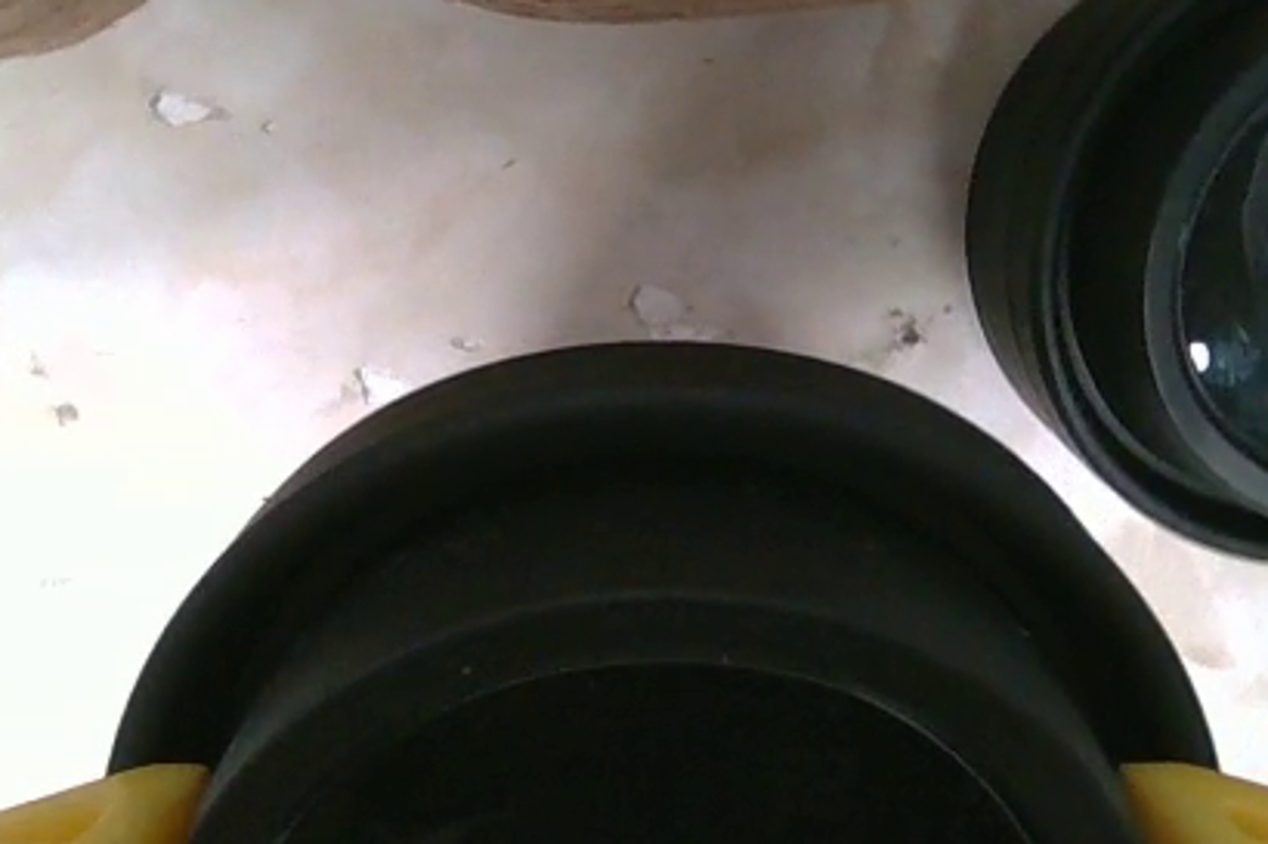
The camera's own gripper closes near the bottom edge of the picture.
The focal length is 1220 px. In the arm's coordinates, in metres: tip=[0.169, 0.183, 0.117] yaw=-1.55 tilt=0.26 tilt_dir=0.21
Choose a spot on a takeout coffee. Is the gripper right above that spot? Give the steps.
Takeout coffee: pixel (660, 573)
Spot straight below the gripper: (667, 828)
Offset right in the image ≈ 0.000 m
Offset up in the image ≈ 0.026 m
Image right, in the arm's axes = (cos(yaw), sin(yaw)) = (cos(-1.55), sin(-1.55)) = (0.021, -1.000)
Image up, in the arm's axes = (-sin(yaw), cos(yaw)) = (1.000, 0.021)
Move = offset right × image right + offset up × image up = 0.000 × (0.021, -1.000) + 0.026 × (1.000, 0.021) = (0.026, 0.001) m
Target = tip + move = (0.169, 0.183) + (0.026, 0.001) = (0.195, 0.184) m
Distance to move = √(0.026² + 0.001²) = 0.026 m
Lined up (within 0.02 m)? 0.026 ≥ 0.02, so no
